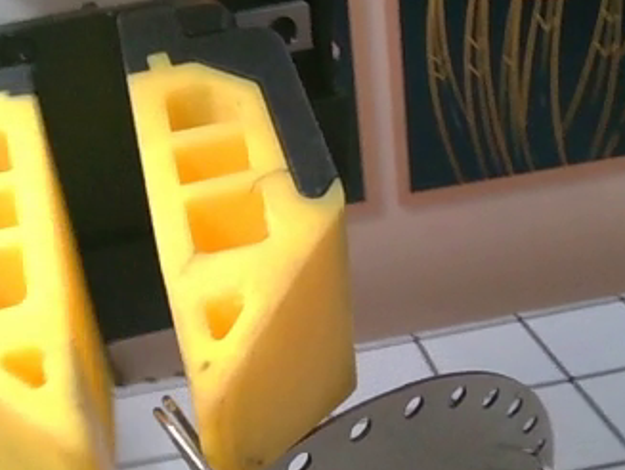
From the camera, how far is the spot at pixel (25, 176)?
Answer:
roughly 102 mm
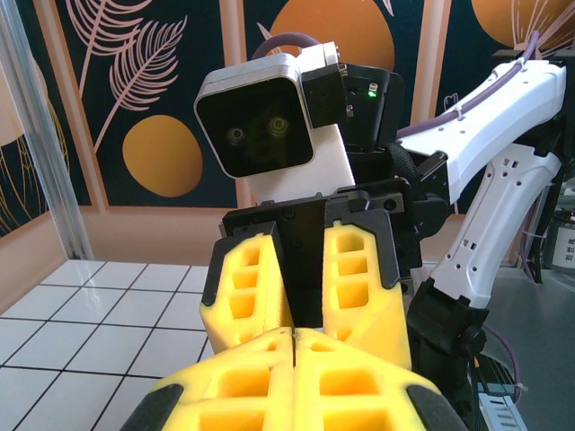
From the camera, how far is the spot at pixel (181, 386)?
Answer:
roughly 64 mm
